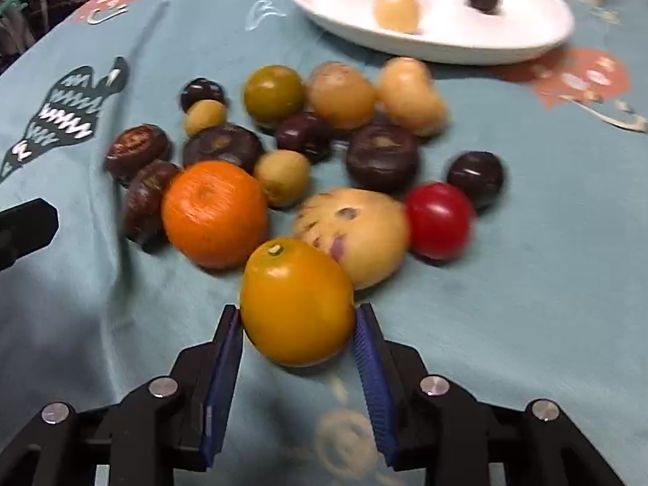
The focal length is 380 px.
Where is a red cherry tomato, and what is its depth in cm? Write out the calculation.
Pixel: (440, 210)
Opposite edges: (436, 182), (446, 260)
Span in the image = √((446 − 436)² + (260 − 182)²) = 79 px
True span ≈ 3.2 cm
Depth = focal length × true span / span in the image = 380 × 3.2 / 79 = 15.4 cm
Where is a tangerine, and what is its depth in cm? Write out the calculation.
Pixel: (215, 208)
Opposite edges: (182, 252), (249, 174)
Span in the image = √((249 − 182)² + (252 − 174)²) = 103 px
True span ≈ 4.4 cm
Depth = focal length × true span / span in the image = 380 × 4.4 / 103 = 16.2 cm
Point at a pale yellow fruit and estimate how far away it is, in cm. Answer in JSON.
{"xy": [409, 97], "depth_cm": 18.2}
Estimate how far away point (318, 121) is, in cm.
19.2
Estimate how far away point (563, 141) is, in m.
0.181
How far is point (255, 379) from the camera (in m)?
0.137
